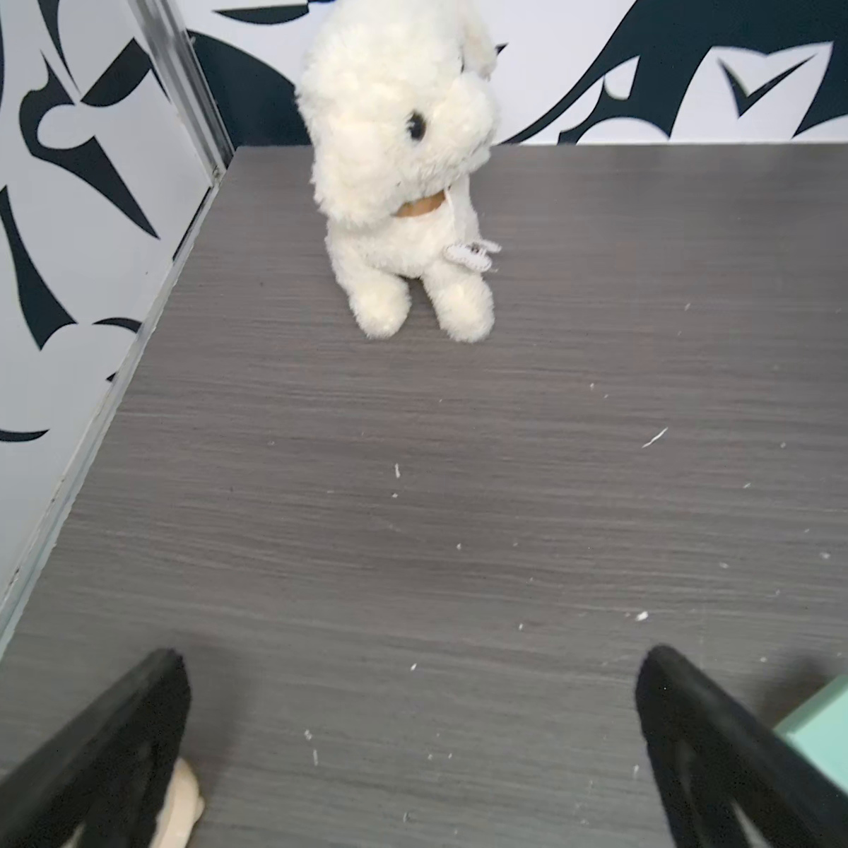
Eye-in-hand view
Prompt: Alignment to the white plush dog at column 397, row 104, two components please: lateral and vertical.
Response: Left: 0.003 m, up: 0.109 m

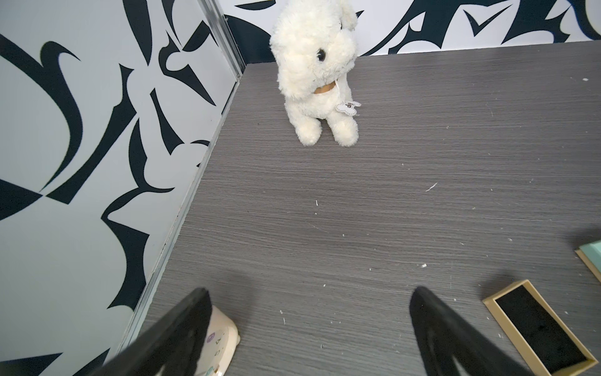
Prompt: Alignment to the plush dog, two components please: lateral and vertical.
Response: Right: 0.007 m, up: 0.113 m

